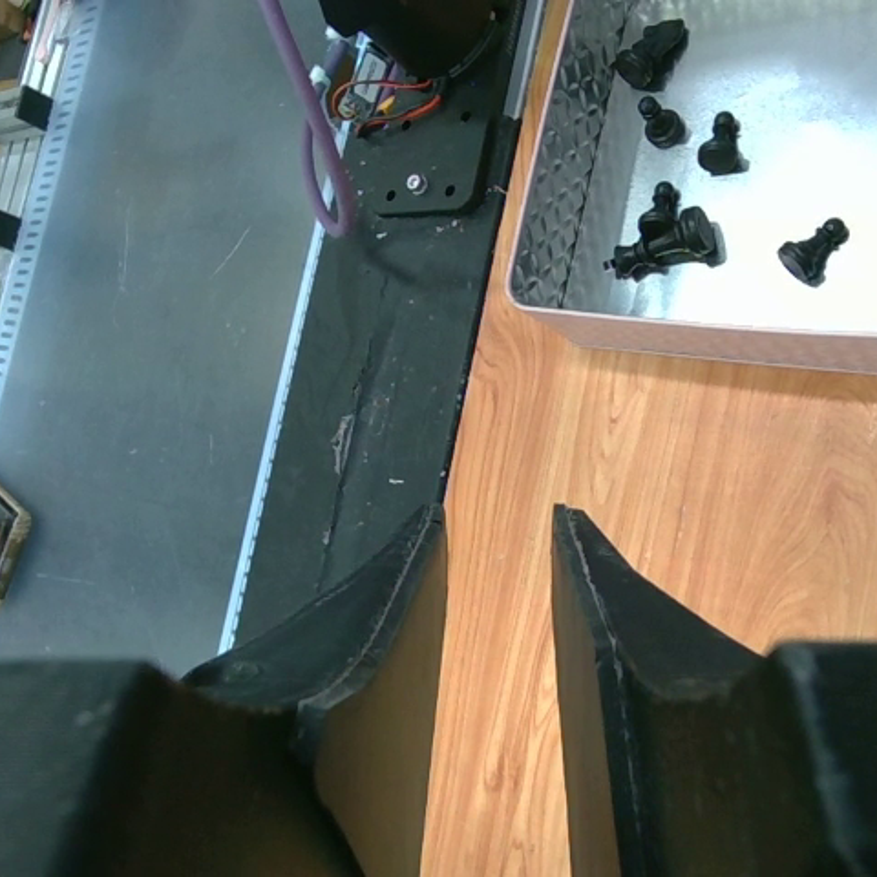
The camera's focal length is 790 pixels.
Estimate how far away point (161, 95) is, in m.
0.581
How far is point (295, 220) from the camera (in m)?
0.470
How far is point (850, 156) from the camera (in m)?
0.296
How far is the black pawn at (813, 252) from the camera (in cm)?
28.5
